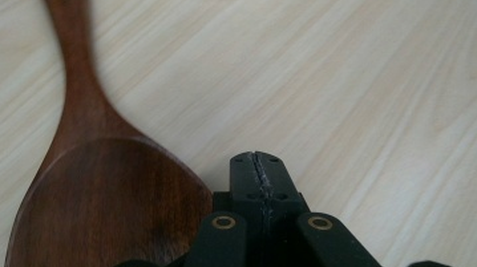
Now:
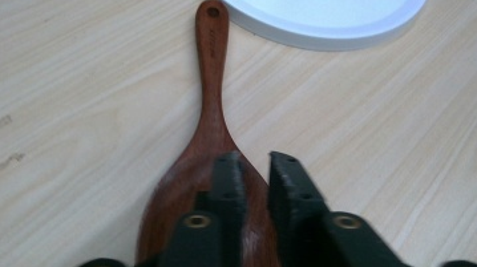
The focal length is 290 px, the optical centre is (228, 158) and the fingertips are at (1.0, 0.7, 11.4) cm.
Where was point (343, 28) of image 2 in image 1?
out of view
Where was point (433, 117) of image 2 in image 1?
[378, 66]
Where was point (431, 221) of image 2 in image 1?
[381, 202]
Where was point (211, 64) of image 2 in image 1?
[66, 15]
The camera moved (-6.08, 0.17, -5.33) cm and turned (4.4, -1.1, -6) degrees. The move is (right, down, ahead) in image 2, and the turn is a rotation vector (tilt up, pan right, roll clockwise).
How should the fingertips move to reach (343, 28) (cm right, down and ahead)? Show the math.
Match in image 1: out of view, so can't triangulate
Depth ~ 21.0 cm
Right of the camera = (x - centre x) * depth / focal length = (343 - 228) * 21.0 / 290 = 8.3 cm
Down from the camera = (y - centre y) * depth / focal length = (28 - 158) * 21.0 / 290 = -9.4 cm
From the fingertips = (right, down, depth) - fingertips = (8.3, -9.4, 21.0) - (1.0, 0.7, 11.4) = (7.3, -10.1, 9.6) cm
Would closing now pinch that exact spot? no
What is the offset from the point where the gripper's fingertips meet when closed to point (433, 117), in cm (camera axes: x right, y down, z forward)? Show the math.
Match in image 1: (378, 66)
Lens distortion: small
Corrected for the turn = (378, 66) rotated by (-4.4, 1.1, 6) degrees = (390, 105)
Parallax in x = 390 - 433 = -43 px
Pixels from centre = 390 - 228 = 162 px
Depth = (focal length * move right - pixels from centre * move ahead) / parallax = (290 * (-6.08) - 162 * (-5.33)) / (-43) = (-1763.2 - (-863.46)) / (-43) = -899.74 / (-43) = 20.9 cm
Right of the camera ~ 15.0 cm
Down from the camera ~ -3.0 cm
From the fingertips = (right, down, depth) - fingertips = (15.0, -3.0, 20.9) - (1.0, 0.7, 11.4) = (14.0, -3.7, 9.5) cm
Would closing now pinch that exact spot? no
